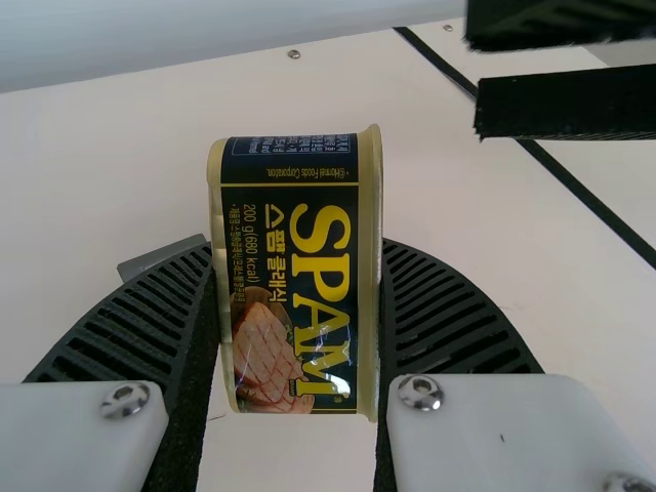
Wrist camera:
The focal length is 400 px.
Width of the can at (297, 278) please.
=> ~45 mm
